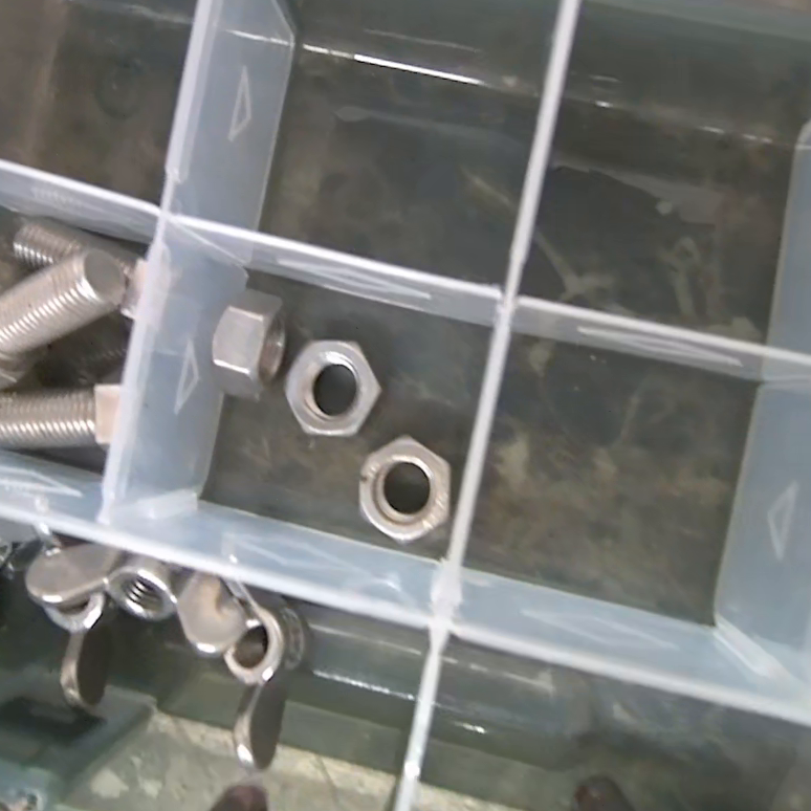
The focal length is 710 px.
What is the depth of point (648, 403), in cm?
19.4
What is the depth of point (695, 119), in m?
0.192
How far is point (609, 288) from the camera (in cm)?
19.5
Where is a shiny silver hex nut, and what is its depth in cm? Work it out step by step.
Location: (249, 338)
Endpoints: (233, 395), (263, 293)
Size in the image = √((263 - 233)² + (395 - 293)²) = 106 px
True size ≈ 2.6 cm
Distance from the camera = focal length · true size / size in the image = 710 · 2.6 / 106 = 17.4 cm
